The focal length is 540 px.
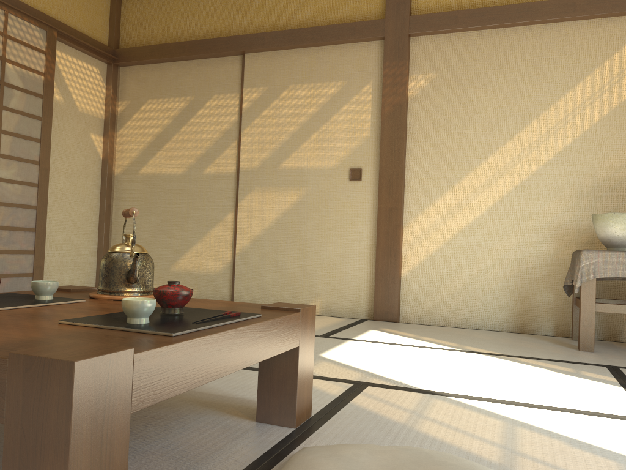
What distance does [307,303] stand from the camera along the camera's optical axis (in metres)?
4.48

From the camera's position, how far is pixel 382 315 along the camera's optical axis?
4166 millimetres

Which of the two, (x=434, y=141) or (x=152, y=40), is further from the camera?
(x=152, y=40)

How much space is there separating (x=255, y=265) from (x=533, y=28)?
9.28 feet

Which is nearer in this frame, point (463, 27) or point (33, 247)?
point (463, 27)

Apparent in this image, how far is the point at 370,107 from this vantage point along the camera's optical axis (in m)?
4.35

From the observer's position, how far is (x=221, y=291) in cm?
479

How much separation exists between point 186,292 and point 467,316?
10.1 ft

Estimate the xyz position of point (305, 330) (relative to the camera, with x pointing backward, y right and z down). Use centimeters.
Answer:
(-164, -2, 29)

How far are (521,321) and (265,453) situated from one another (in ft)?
9.77

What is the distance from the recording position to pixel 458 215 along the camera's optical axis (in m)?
4.07

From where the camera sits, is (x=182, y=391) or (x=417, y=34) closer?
(x=182, y=391)

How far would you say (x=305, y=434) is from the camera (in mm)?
1543

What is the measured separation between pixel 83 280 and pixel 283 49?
277cm

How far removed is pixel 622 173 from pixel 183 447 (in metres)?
3.49

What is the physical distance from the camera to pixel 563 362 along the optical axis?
2783 mm

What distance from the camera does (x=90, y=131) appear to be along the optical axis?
16.6 ft

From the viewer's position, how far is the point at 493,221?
3.98 m

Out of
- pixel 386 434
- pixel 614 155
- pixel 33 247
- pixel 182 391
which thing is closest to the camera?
pixel 182 391

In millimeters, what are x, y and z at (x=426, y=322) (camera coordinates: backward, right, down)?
(-4125, 863, 663)

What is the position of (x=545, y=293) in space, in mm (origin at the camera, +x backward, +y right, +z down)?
(-3836, 1646, 413)

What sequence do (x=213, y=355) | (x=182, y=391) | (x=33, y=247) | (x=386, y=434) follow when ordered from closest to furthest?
(x=182, y=391) → (x=213, y=355) → (x=386, y=434) → (x=33, y=247)

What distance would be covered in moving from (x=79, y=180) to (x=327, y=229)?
234 cm
